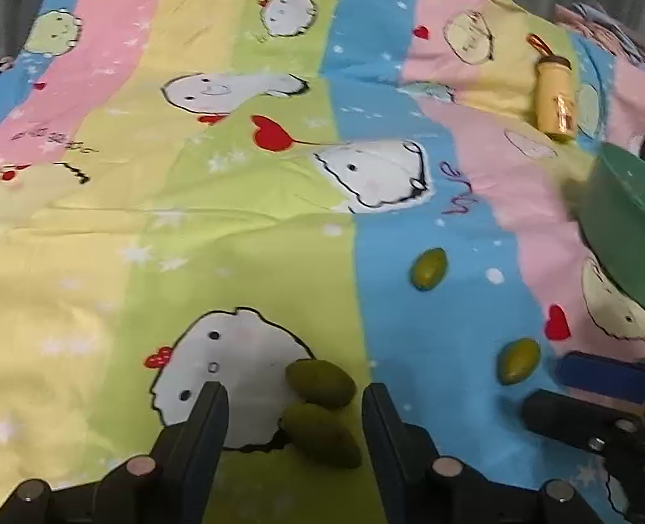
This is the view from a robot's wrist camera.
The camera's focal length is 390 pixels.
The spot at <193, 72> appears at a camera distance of 439 mm.
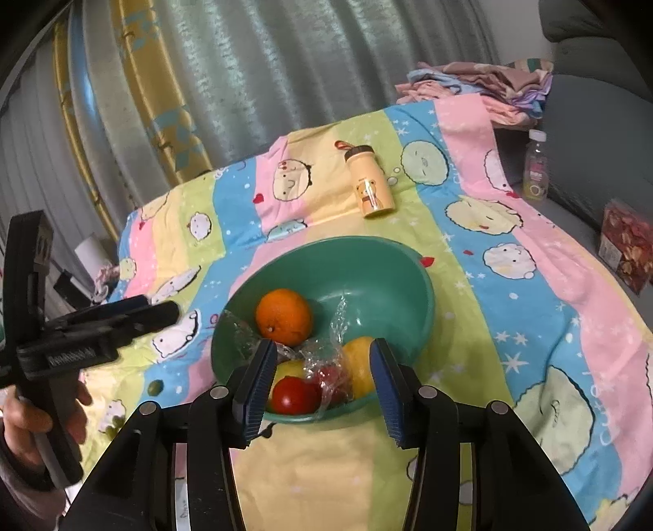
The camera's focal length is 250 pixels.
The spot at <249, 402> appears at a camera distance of 72 mm.
